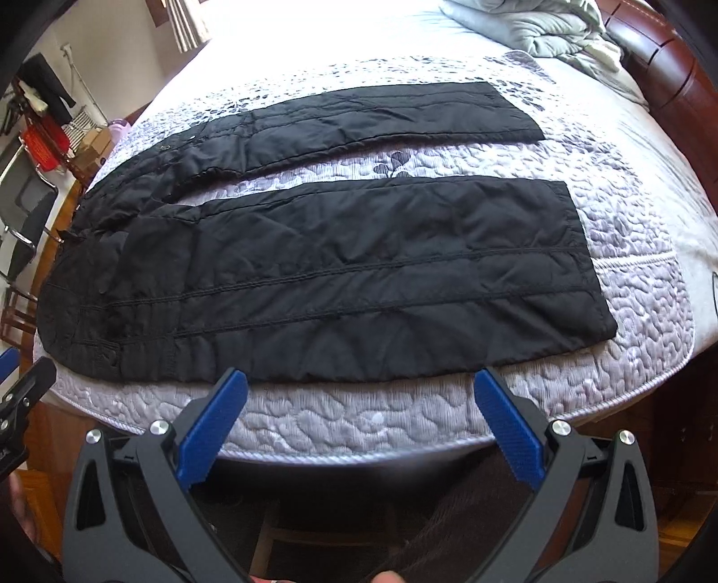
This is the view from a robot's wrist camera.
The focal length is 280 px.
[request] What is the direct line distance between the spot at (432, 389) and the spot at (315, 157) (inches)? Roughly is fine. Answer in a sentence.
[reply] It comes to 11 inches.
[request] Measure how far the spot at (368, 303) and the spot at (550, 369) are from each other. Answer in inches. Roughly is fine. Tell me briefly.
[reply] ~7 inches
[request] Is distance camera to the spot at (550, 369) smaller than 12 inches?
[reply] yes
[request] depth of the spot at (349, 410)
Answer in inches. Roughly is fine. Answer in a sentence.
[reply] That's 8 inches.
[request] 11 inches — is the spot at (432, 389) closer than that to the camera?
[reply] yes
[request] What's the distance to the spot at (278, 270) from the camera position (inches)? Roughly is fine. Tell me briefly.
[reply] Somewhere near 9 inches.
